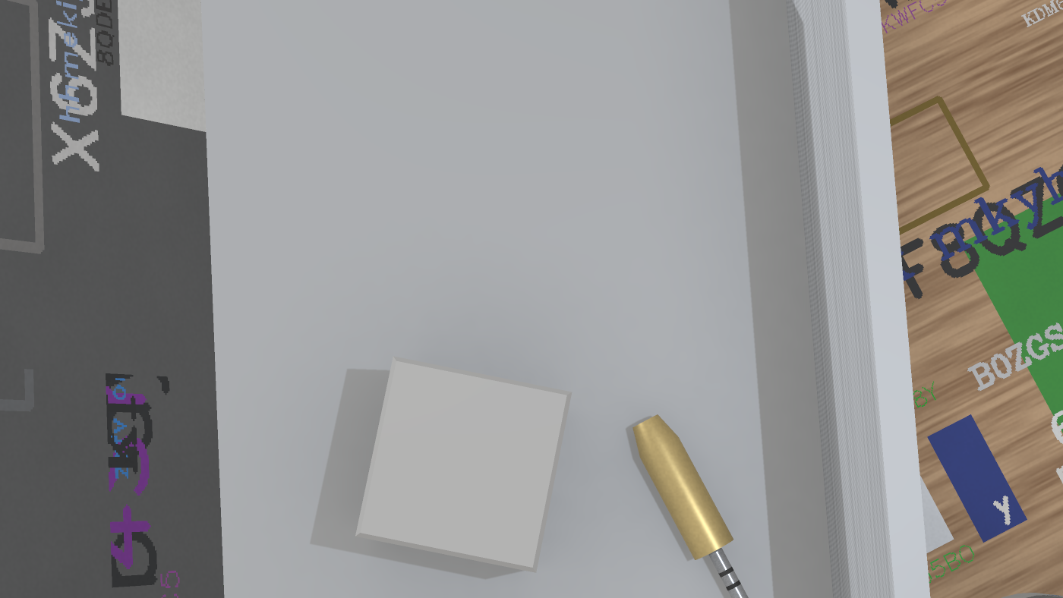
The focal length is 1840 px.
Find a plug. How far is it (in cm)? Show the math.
Location: (686, 497)
Edges: (674, 521), (712, 500)
Apparent span = √((712 − 674)² + (521 − 500)²) = 43 px
Actual span ≈ 1.0 cm
Distance from the camera = focal length × actual span / apparent span = 1840 × 1.0 / 43 = 42.8 cm
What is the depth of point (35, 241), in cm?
29.7
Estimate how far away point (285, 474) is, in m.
0.436
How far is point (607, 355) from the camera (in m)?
0.440
